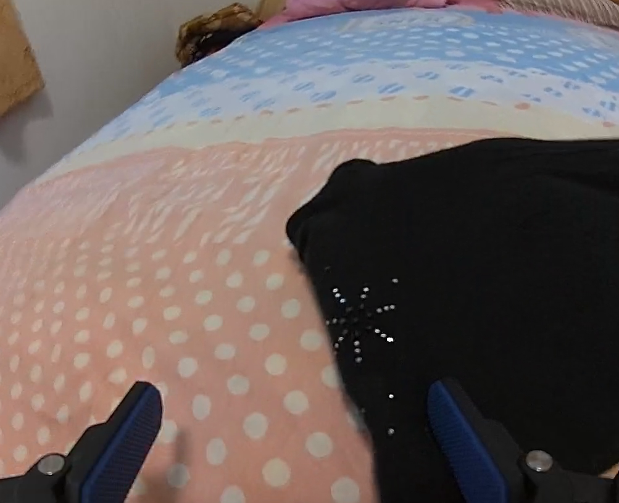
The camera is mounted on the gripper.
Prompt: I wonder if the spot at (308,476) is further away from the camera than the spot at (63,382).
A: Yes
B: No
Response: B

Prompt: I wonder if the spot at (439,200) is further away from the camera than the bed at pixel (68,307).
A: No
B: Yes
Response: A

Prompt: I wonder if the small sparkly starburst at pixel (361,319) is further away from the camera than the spot at (85,92).
A: Yes
B: No
Response: B

Prompt: I wonder if the spot at (191,77) is further away from the camera than the spot at (34,62).
A: No
B: Yes
Response: A

Prompt: Distance, the bed at pixel (68,307) to the small sparkly starburst at pixel (361,319)?
A: 17.6 cm
B: 38.3 cm
Response: A

